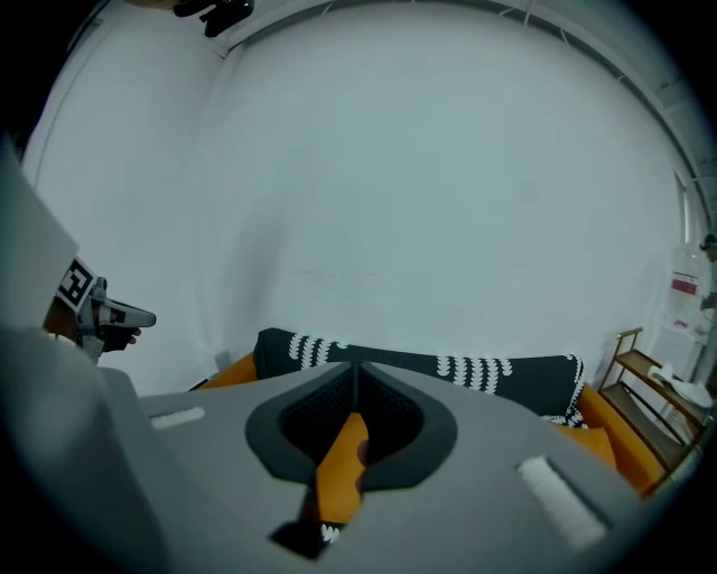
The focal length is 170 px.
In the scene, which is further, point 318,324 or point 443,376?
point 318,324

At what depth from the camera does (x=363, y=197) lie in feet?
1.784

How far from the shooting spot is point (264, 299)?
0.725 m

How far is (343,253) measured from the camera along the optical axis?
59.9cm

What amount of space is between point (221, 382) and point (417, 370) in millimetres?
750

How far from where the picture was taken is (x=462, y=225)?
1.586 ft

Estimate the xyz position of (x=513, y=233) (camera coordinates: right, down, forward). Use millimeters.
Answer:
(513, -155, 439)

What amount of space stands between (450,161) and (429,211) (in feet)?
0.622

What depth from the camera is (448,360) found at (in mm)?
543

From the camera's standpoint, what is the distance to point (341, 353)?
614 millimetres

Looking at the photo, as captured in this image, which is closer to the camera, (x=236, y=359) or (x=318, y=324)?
(x=318, y=324)

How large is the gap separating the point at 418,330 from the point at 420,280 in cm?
18.1

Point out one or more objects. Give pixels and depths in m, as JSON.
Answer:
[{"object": "backrest", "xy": [448, 371], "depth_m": 0.518}]

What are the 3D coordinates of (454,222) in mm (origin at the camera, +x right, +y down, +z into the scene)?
(303, -186, 488)

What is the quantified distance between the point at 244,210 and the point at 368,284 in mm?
667

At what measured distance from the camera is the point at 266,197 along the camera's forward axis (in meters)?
0.629

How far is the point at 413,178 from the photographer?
1.614 feet

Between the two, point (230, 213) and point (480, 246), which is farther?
point (230, 213)
